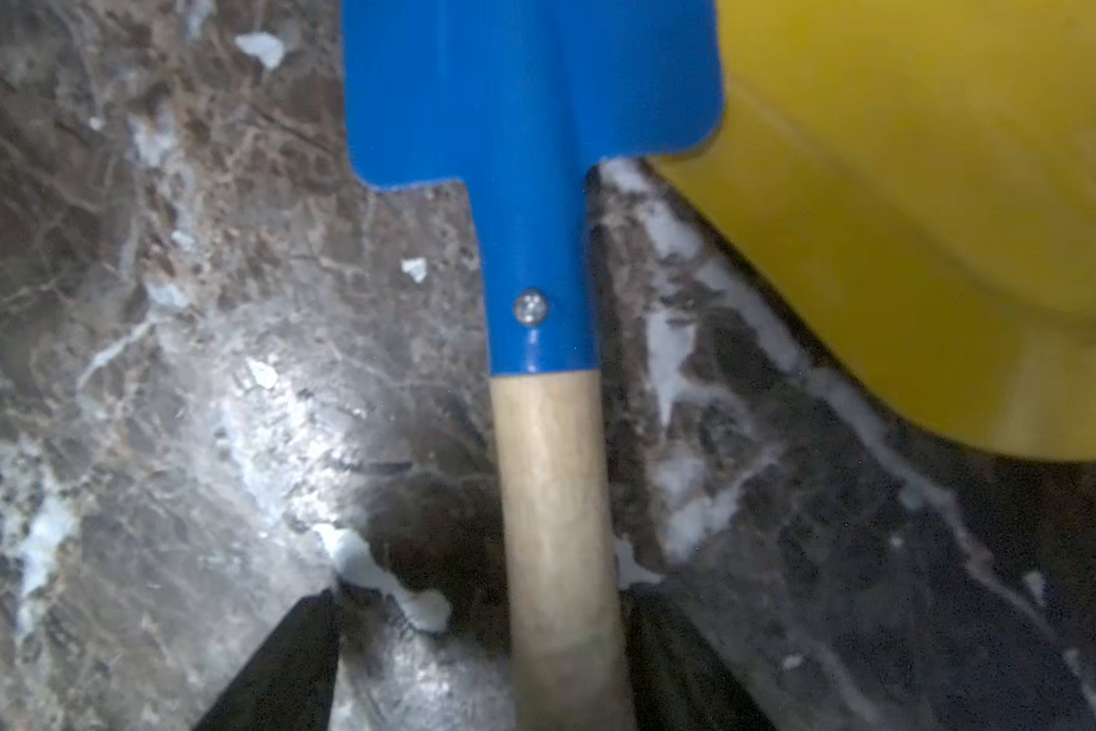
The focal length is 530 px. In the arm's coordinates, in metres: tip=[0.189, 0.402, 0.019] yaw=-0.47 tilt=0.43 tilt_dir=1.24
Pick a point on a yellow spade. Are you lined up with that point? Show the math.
Yellow spade: pixel (957, 153)
Spot straight below the gripper: (482, 598)
Offset right in the image ≈ 0.066 m
Offset up in the image ≈ 0.072 m
Image right, in the arm's axes = (cos(yaw), sin(yaw)) = (cos(-0.47), sin(-0.47)) = (0.892, -0.453)
Image up, in the arm's axes = (-sin(yaw), cos(yaw)) = (0.453, 0.892)
Move = offset right · image right + offset up · image up = 0.066 · (0.892, -0.453) + 0.072 · (0.453, 0.892) = (0.091, 0.034) m
Goal = tip + move = (0.189, 0.402) + (0.091, 0.034) = (0.280, 0.436) m
Distance to move = √(0.091² + 0.034²) = 0.097 m
Lined up (within 0.02 m)? 0.097 ≥ 0.02, so no
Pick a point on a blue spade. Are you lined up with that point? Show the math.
Blue spade: pixel (526, 28)
Spot straight below the gripper: (482, 598)
Offset right in the image ≈ 0.007 m
Offset up in the image ≈ 0.091 m
Image right, in the arm's axes = (cos(yaw), sin(yaw)) = (cos(-0.47), sin(-0.47)) = (0.892, -0.453)
Image up, in the arm's axes = (-sin(yaw), cos(yaw)) = (0.453, 0.892)
Move = offset right · image right + offset up · image up = 0.007 · (0.892, -0.453) + 0.091 · (0.453, 0.892) = (0.047, 0.078) m
Goal = tip + move = (0.189, 0.402) + (0.047, 0.078) = (0.236, 0.480) m
Distance to move = √(0.047² + 0.078²) = 0.091 m
Lined up (within 0.02 m)? 0.091 ≥ 0.02, so no
